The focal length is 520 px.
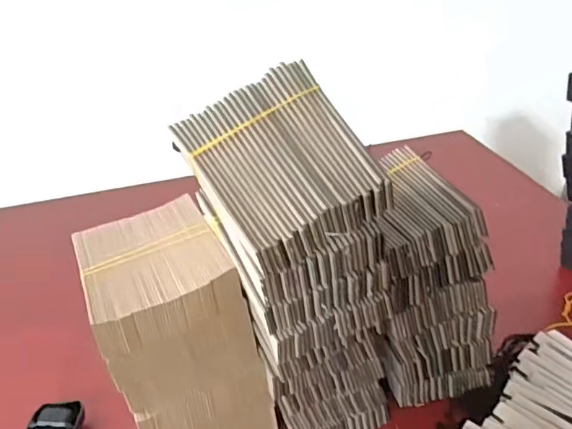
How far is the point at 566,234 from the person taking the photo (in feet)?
2.157

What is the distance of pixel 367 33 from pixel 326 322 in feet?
3.696

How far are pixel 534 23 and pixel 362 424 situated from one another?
1.063m

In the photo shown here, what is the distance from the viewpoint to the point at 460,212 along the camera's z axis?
1.354 ft

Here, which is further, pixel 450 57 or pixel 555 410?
pixel 450 57

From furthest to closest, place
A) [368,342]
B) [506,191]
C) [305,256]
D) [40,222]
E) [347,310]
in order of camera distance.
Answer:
[40,222]
[506,191]
[368,342]
[347,310]
[305,256]

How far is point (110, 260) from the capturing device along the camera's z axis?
0.394 meters

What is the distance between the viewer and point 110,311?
344mm

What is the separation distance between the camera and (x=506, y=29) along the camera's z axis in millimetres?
1183

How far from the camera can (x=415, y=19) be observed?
1283mm

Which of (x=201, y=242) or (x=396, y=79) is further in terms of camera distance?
(x=396, y=79)

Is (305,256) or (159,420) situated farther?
(159,420)

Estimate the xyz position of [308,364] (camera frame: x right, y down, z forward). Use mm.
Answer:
(17, 118, 410)

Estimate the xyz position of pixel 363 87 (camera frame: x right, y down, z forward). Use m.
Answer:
(0.196, -0.320, 1.310)

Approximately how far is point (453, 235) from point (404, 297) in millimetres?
66

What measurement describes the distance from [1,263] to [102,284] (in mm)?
845

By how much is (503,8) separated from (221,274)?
113.5 centimetres

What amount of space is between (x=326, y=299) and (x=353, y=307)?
1.09 inches

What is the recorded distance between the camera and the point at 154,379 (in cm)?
37.4

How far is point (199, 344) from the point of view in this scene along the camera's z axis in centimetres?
37.8

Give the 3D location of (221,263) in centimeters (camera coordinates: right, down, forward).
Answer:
(-4.7, 3.5, 37.6)

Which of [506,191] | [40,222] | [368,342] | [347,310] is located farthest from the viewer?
[40,222]

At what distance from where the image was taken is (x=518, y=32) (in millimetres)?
1174
